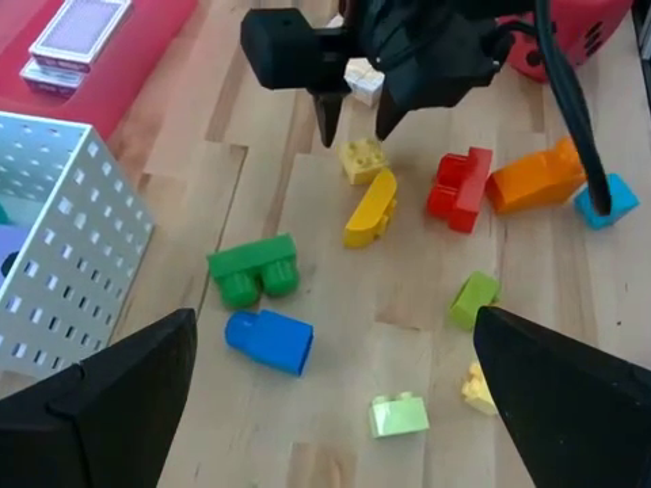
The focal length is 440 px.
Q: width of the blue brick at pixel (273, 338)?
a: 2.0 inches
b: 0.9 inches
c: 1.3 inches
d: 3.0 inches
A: c
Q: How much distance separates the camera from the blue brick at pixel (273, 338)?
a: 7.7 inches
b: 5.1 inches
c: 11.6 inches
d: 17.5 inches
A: c
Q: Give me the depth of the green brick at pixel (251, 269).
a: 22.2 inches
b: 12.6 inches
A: b
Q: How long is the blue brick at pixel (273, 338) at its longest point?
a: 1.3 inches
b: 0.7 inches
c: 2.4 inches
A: c
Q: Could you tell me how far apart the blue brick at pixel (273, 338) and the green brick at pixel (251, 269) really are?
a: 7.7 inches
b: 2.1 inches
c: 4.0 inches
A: b
